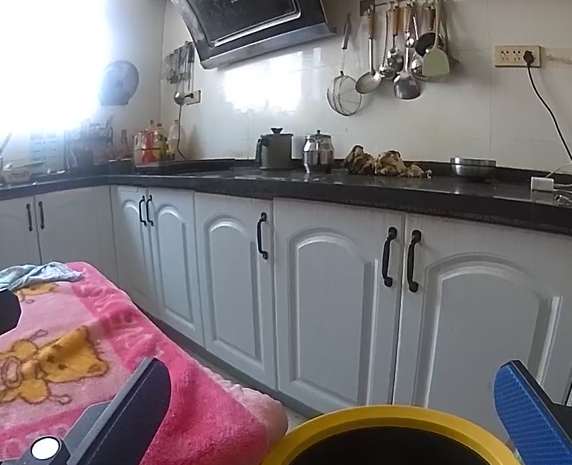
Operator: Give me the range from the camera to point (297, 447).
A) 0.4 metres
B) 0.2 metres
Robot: A)
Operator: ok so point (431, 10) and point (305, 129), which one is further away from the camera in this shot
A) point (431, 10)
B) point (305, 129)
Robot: B)
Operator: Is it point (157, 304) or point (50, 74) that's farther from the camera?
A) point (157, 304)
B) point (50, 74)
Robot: B)
